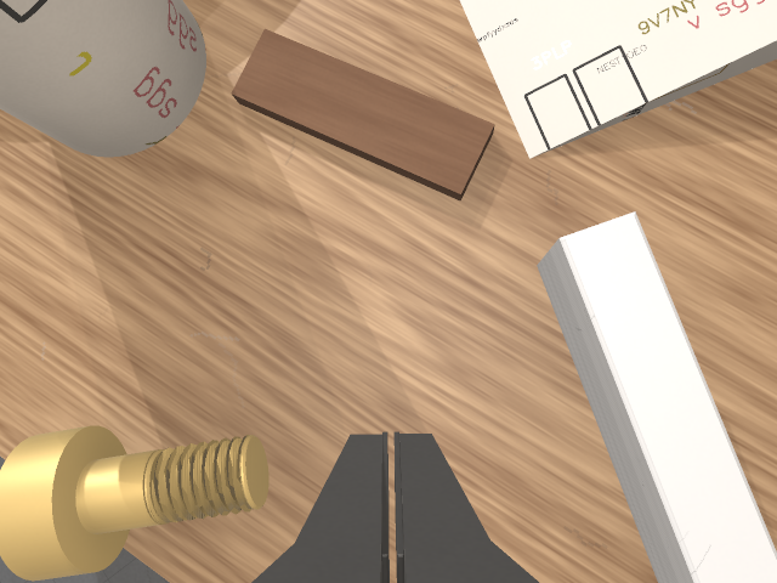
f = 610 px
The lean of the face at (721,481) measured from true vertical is 90°.
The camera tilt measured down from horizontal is 81°.
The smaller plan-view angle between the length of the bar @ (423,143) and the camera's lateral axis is 26°.
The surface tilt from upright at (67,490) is 0°.
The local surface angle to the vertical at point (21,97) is 1°.
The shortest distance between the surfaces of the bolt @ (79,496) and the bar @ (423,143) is 7 cm.
